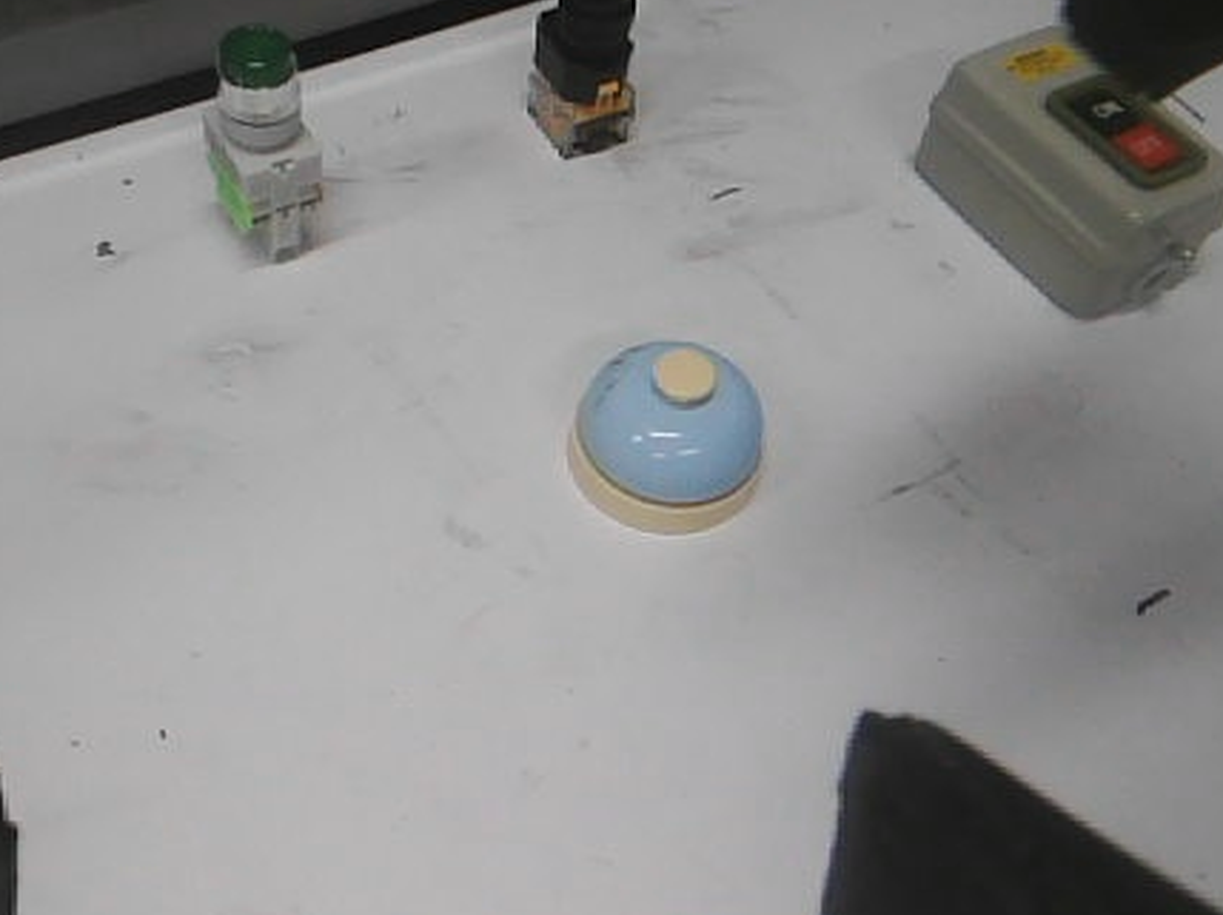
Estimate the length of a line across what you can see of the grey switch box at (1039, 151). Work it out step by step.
Physical size ~ 10.9 cm
Edges: (948, 80), (1191, 269)
Size in pixels = sqrt((1191 - 948)**2 + (269 - 80)**2) = 308 px
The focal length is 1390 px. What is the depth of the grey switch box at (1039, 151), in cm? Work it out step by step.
Distance from the camera = focal length * physical size / size in pixels = 1390 * 10.9 / 308 = 49.2 cm
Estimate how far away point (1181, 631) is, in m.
0.434
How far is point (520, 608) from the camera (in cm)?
42.6
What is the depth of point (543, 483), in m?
0.454
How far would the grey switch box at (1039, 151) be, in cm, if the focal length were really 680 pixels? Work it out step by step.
Distance from the camera = focal length * physical size / size in pixels = 680 * 10.9 / 308 = 24.1 cm
